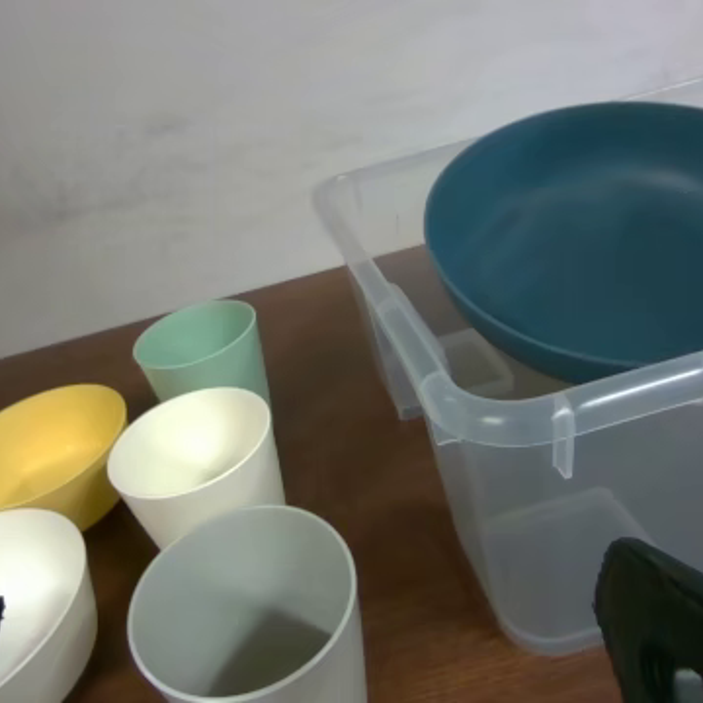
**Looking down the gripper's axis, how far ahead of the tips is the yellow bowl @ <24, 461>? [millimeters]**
Approx. 282 millimeters.

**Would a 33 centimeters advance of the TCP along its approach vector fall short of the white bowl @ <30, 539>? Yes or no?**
No.

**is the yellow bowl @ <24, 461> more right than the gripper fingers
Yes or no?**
No.

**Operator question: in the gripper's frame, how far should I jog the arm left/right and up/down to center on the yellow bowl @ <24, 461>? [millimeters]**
Left: 189 millimeters, down: 183 millimeters.

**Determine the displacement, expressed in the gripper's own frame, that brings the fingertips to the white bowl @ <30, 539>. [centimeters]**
Left: 14.1 centimeters, down: 15.8 centimeters, forward: 17.9 centimeters.

